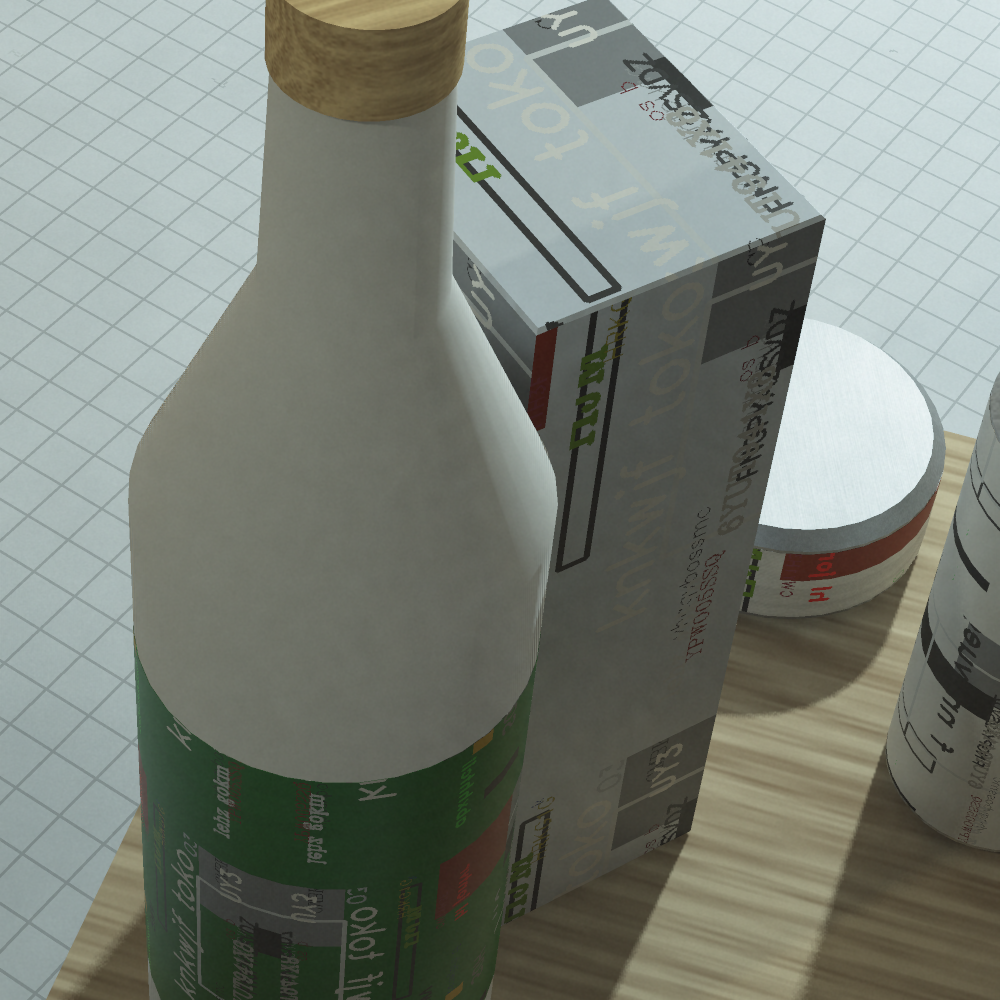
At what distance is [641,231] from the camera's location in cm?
50.6

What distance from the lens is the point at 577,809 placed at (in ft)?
2.043

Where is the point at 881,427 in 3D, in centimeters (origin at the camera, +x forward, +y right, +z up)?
(71.2, 10.0, 1.9)

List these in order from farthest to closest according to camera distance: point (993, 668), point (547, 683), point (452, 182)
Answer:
point (993, 668) → point (547, 683) → point (452, 182)

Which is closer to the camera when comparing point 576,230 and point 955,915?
point 576,230

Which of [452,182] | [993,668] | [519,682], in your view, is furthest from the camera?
[993,668]

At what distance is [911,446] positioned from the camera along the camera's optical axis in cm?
70.8

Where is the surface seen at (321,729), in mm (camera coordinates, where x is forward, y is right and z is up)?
(472, -31, -40)

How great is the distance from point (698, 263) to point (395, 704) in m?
0.101

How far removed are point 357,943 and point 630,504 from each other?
0.102 meters

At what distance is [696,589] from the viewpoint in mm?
583

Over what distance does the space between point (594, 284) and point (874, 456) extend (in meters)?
0.226

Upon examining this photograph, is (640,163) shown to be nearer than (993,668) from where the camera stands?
Yes

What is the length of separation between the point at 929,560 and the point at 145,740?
0.929ft

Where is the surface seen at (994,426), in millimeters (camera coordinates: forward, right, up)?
(583, 106, 16)

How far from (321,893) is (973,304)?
359 mm

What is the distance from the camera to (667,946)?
0.643m

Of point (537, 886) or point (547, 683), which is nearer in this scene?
point (547, 683)

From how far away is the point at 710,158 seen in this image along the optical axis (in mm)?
521

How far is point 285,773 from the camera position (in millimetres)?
483

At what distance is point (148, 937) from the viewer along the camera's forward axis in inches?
22.61

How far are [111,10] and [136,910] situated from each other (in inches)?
13.16

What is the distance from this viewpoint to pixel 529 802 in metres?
0.607
